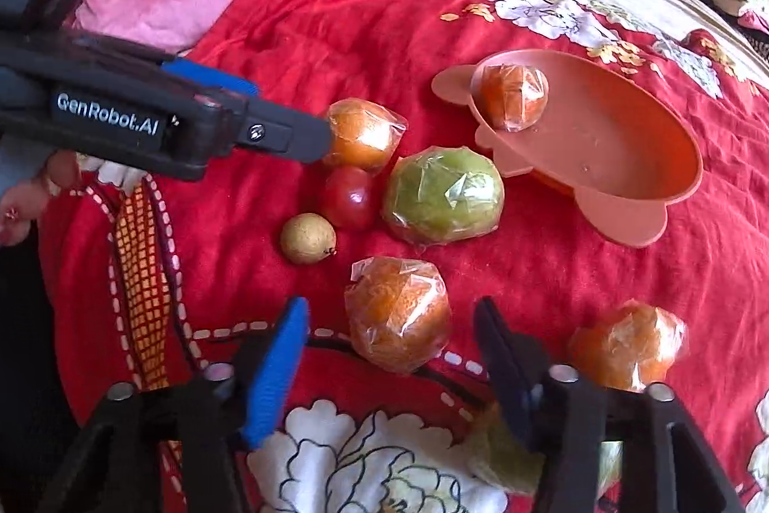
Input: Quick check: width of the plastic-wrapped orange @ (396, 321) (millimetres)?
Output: 33 mm
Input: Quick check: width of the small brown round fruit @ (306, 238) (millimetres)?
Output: 24 mm
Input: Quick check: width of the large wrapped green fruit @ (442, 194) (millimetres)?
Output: 49 mm
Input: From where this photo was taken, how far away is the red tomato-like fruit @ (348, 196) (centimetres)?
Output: 15.0 cm
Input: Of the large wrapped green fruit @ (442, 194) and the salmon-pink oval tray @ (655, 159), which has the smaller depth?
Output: The large wrapped green fruit
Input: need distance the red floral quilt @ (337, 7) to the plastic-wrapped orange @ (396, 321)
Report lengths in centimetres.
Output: 32.4 cm
